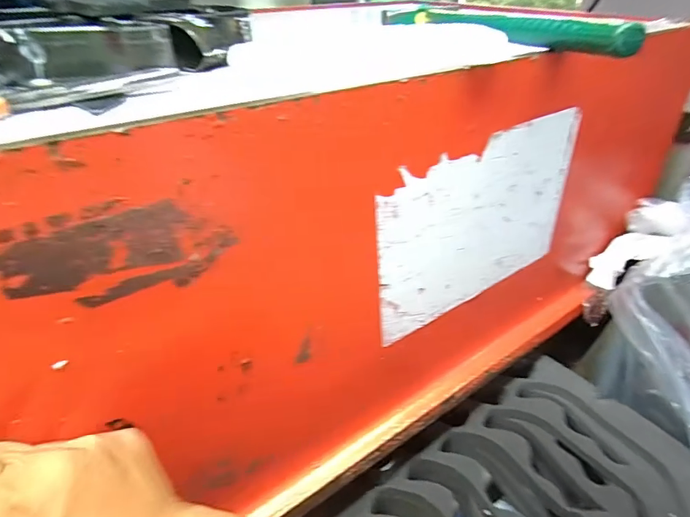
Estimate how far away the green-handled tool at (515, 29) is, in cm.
39.8
